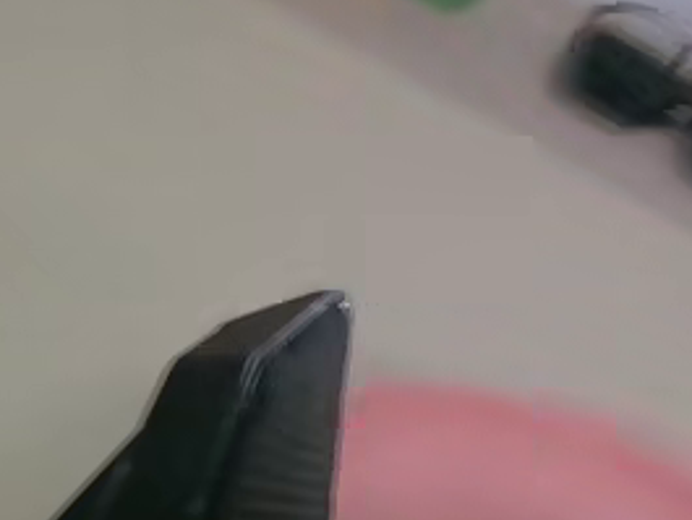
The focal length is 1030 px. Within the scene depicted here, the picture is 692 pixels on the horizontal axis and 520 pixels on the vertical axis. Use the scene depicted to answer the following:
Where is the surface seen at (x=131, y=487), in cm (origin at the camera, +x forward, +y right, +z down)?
(6.8, -1.3, 1.4)

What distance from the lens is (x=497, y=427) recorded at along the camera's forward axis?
285 mm

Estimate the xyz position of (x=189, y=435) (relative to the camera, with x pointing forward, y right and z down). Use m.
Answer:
(0.071, -0.010, 0.012)

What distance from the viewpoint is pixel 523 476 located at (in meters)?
0.269

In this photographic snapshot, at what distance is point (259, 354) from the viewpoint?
80 mm

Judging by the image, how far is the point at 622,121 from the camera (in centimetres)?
51.8

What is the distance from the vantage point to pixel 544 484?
0.269 metres

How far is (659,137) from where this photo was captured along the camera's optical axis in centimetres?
52.5

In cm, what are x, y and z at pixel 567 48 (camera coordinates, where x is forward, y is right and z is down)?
(57.2, 12.6, -12.0)

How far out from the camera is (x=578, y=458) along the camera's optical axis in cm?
27.9

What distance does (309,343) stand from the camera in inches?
3.48

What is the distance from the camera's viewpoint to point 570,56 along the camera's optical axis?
21.28 inches
